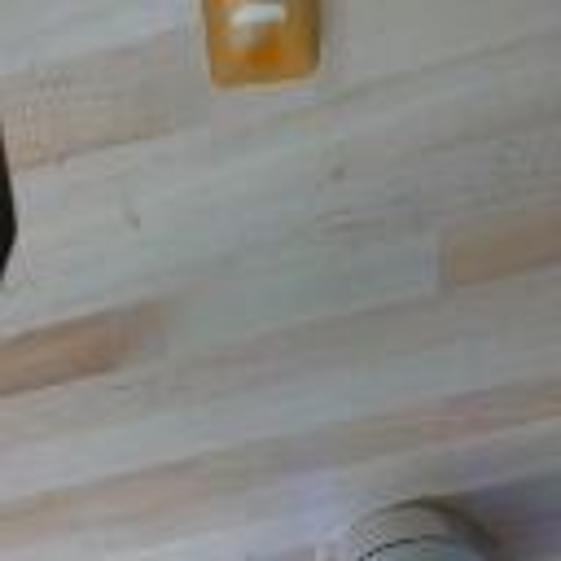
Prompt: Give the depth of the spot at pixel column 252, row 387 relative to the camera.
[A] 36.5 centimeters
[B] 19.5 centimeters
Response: A

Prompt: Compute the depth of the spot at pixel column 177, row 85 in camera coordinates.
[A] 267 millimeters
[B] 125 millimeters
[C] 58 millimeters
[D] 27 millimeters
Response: A

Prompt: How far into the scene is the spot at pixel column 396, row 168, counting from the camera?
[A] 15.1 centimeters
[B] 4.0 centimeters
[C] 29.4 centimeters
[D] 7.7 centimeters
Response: C

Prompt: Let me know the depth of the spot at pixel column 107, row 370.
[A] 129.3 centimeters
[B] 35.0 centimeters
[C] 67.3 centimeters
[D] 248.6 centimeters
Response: B

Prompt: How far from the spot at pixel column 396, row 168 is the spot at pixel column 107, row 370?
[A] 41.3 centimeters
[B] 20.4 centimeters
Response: B

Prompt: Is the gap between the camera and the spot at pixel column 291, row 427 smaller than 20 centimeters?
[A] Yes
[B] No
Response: B

